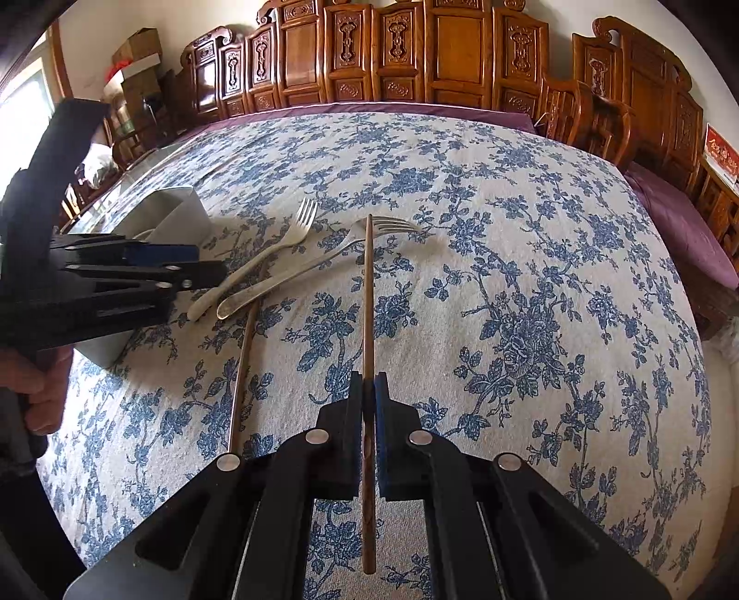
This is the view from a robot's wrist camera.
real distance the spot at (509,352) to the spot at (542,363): 24 millimeters
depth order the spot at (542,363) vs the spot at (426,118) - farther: The spot at (426,118)
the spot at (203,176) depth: 386 millimeters
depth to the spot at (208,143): 532 millimeters
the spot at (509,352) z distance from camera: 163 millimeters
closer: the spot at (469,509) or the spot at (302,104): The spot at (469,509)
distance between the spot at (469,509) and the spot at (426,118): 561 millimeters
